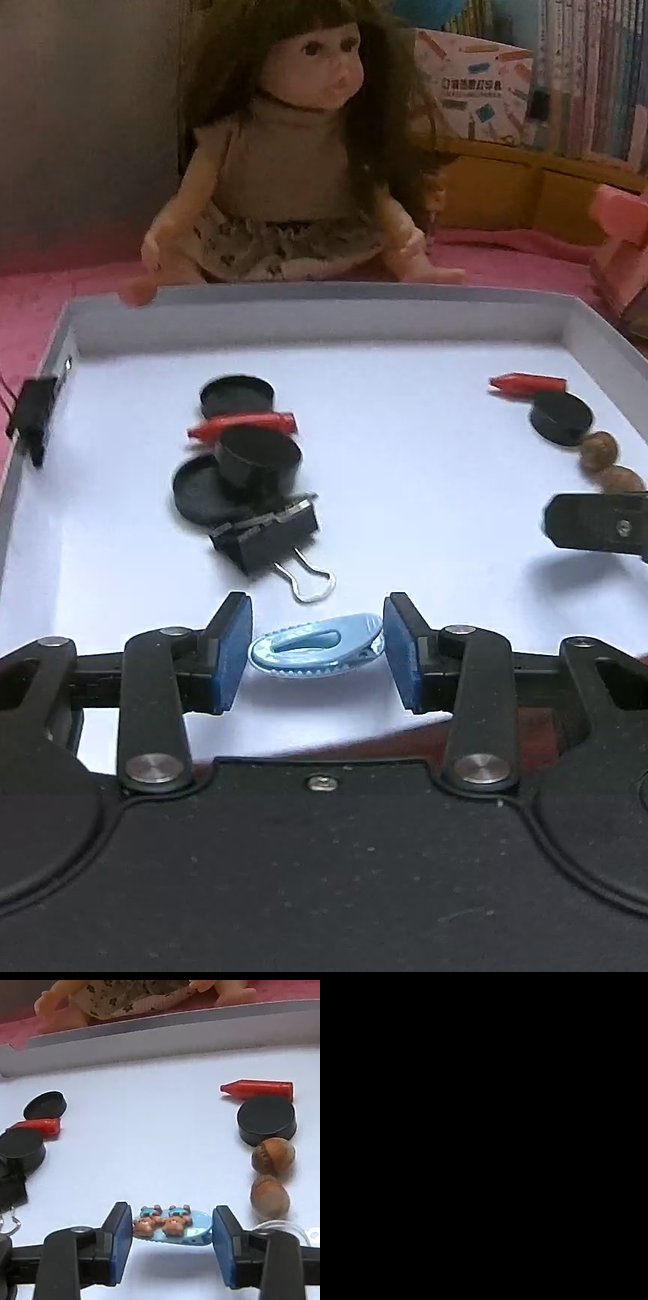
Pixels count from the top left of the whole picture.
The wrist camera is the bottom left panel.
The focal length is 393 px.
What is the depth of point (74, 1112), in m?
0.28
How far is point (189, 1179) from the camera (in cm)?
20.9
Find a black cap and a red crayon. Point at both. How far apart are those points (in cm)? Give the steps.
Black cap: at (266, 1121), depth ≈ 21.0 cm
Red crayon: at (259, 1089), depth ≈ 23.3 cm
Offset across the image ≈ 1.9 cm
Depth offset = 23.3 − 21.0 = 2.3 cm
Straight-line distance = √(offset across the image² + depth offset²) = √(1.9² + 2.3²) = 3.0 cm
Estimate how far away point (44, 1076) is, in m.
0.33
